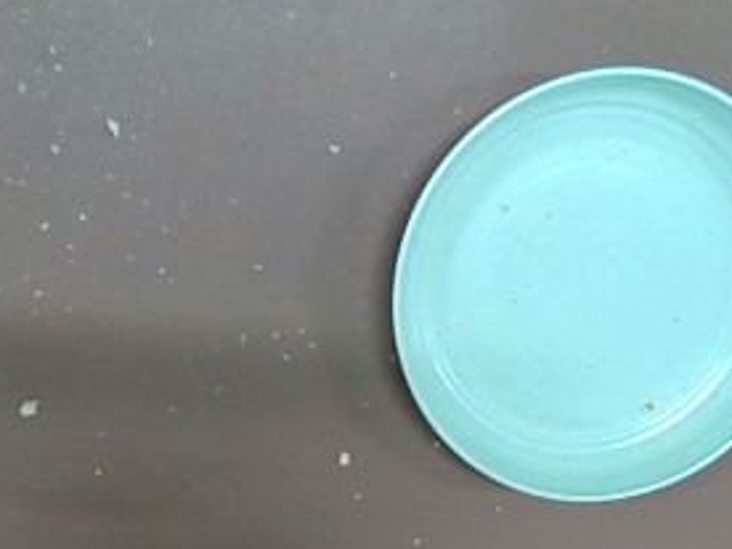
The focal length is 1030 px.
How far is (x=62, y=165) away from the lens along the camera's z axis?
45.1 cm

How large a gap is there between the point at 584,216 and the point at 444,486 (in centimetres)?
14.5

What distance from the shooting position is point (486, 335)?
0.491 meters

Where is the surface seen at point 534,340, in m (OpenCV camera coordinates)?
(0.079, 0.032, 0.497)

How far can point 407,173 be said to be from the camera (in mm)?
479

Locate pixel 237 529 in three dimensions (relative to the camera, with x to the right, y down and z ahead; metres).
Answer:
(-0.063, 0.124, 0.489)

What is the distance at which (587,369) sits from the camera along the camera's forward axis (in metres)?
0.504

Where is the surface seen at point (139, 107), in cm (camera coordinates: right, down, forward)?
(-10.0, -7.2, 45.4)

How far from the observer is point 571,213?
0.491 metres

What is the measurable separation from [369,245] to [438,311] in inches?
1.74

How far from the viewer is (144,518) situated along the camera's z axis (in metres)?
0.480

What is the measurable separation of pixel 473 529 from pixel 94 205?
9.53 inches

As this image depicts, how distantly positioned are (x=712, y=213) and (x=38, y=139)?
1.018ft

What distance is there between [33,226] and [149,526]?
0.500 feet

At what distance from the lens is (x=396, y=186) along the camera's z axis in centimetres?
47.9

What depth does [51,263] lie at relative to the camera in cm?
45.6

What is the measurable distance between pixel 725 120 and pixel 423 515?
22.9 cm

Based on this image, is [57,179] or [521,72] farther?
[521,72]

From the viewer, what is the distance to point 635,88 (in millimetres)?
479

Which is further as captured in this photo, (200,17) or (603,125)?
(603,125)
